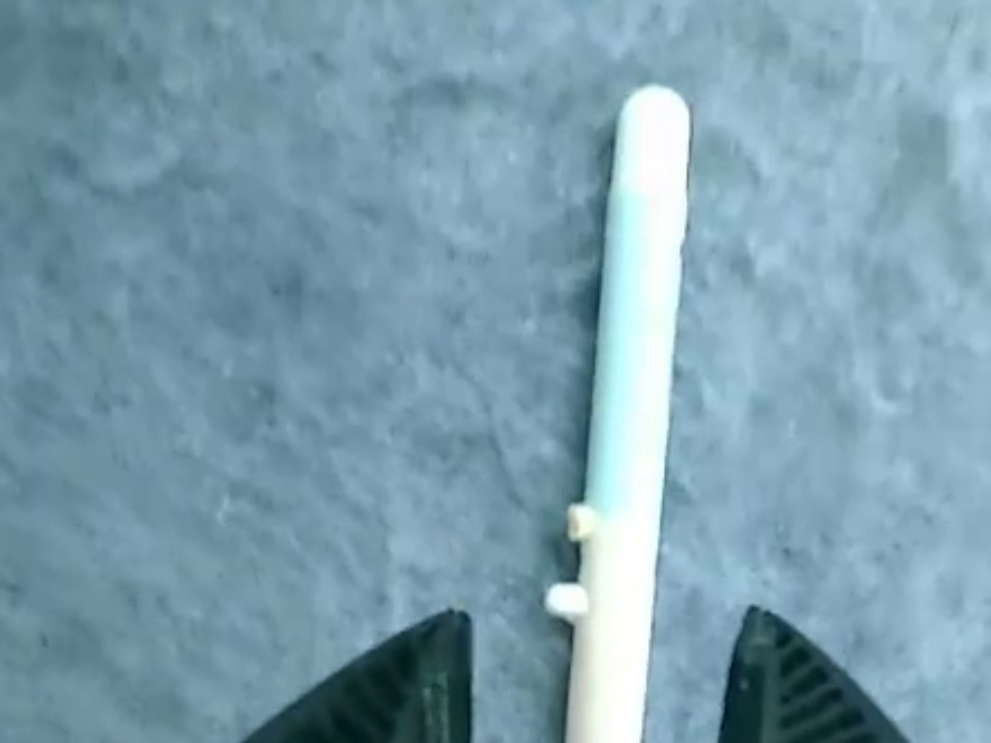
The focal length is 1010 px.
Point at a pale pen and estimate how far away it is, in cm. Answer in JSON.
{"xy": [618, 430], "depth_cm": 15.6}
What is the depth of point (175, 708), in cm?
16.4
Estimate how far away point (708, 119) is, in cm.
15.8
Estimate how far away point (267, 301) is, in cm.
15.9
